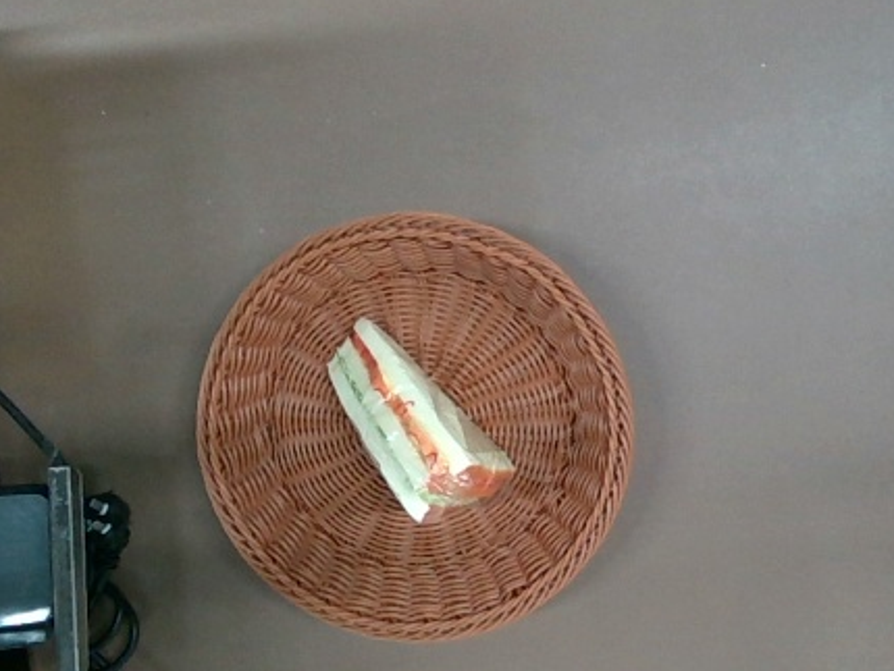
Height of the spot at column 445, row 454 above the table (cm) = 11.2
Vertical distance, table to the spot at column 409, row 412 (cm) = 9.2
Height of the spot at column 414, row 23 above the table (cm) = 0.0
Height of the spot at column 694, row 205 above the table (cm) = 0.0
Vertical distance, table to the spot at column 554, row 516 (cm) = 2.8
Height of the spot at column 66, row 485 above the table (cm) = 7.8
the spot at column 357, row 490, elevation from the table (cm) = 1.6
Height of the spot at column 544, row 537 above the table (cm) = 3.4
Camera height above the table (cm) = 58.2
